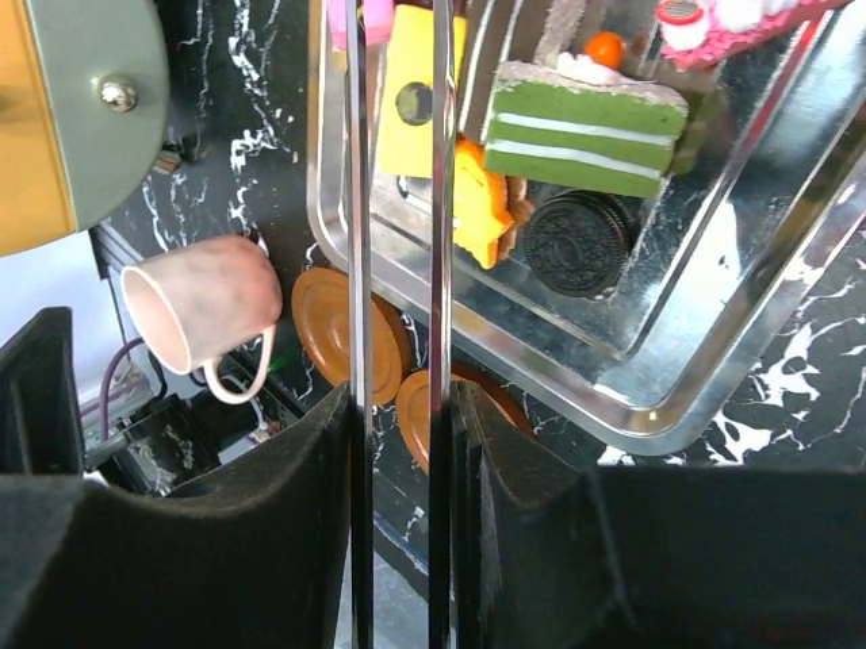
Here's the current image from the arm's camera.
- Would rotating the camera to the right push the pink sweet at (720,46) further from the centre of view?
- no
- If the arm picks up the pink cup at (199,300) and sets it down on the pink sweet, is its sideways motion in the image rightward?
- yes
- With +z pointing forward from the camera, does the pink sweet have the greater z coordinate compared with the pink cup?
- no
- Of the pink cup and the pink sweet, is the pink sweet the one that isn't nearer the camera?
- no
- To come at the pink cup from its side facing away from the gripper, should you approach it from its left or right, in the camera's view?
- left
